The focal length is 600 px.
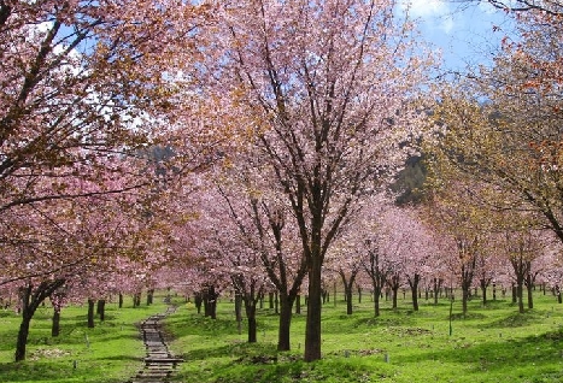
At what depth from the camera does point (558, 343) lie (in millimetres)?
20177

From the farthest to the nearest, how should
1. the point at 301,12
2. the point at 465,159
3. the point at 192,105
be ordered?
the point at 465,159 → the point at 301,12 → the point at 192,105

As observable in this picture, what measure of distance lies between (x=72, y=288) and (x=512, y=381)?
23409 millimetres

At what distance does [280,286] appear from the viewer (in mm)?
25425

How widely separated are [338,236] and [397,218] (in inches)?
1459

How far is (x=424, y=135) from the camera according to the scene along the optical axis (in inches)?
889

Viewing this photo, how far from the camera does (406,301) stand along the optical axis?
75.9 meters

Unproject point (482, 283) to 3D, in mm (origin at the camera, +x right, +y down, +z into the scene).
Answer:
(19689, 8996, 57190)

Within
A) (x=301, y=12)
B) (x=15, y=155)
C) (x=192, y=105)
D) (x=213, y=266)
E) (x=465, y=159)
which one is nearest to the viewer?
(x=15, y=155)

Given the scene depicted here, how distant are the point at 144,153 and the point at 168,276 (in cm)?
5444

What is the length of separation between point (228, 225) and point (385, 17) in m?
13.2

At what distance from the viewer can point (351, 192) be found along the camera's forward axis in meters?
21.7

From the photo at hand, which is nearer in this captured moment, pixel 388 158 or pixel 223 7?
pixel 223 7

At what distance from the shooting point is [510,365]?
55.1 feet

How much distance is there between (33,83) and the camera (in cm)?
1264

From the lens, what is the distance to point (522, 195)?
2313 cm

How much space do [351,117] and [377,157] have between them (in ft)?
5.76

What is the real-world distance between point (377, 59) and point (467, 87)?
6.39 metres

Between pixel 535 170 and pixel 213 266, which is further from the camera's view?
pixel 213 266

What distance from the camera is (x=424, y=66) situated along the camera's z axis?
22.3m

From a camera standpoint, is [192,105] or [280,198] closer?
[192,105]

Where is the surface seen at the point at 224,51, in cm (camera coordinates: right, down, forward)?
(-191, -483, 2147)

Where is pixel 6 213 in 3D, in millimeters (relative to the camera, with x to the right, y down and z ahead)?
(-8029, 686, 18659)
